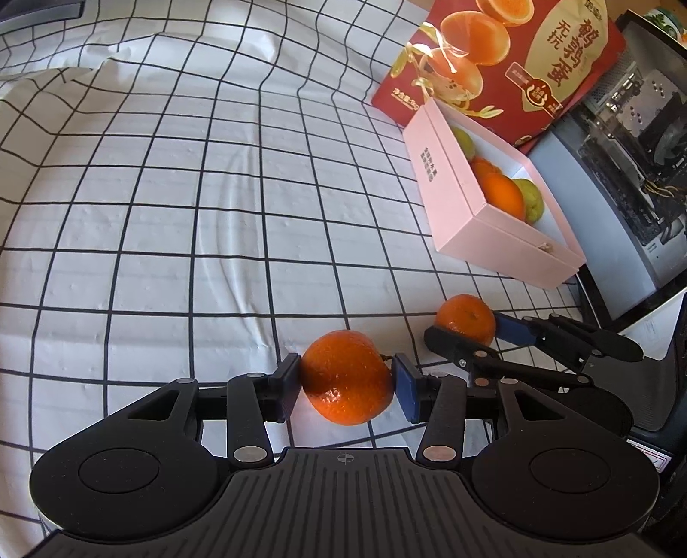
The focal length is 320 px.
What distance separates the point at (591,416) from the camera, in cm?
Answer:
Maybe 10.8 centimetres.
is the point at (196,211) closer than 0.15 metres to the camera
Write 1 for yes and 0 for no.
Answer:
0
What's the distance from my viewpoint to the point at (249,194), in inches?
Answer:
It's 8.8 inches away.
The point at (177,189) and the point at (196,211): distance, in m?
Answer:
About 0.025 metres, straight-line.
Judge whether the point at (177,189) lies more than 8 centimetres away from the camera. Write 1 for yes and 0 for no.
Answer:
1
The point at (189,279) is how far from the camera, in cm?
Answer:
Roughly 17.1 centimetres.
